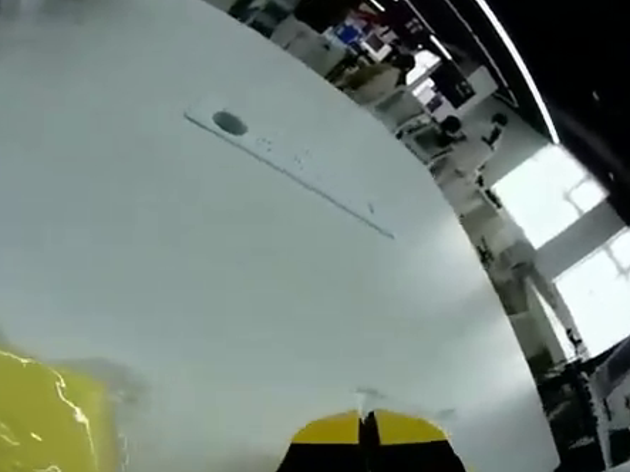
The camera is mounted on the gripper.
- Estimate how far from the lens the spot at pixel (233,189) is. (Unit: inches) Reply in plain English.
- The depth of the spot at pixel (233,189) is 9.4 inches.
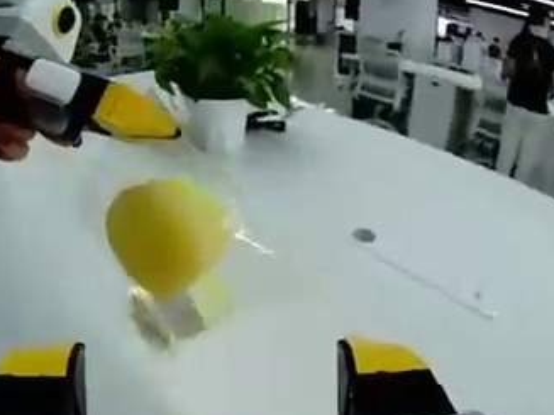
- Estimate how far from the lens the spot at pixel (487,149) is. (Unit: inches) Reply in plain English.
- The depth of the spot at pixel (487,149) is 107.3 inches.
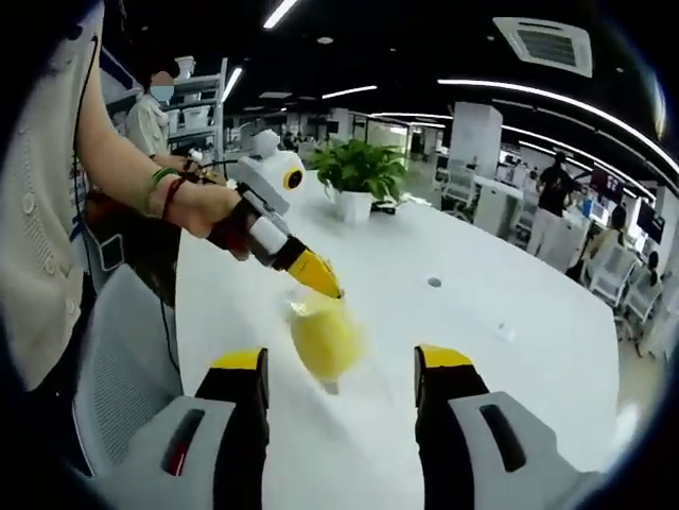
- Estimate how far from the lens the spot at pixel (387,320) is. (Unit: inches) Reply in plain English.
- The depth of the spot at pixel (387,320) is 17.0 inches.
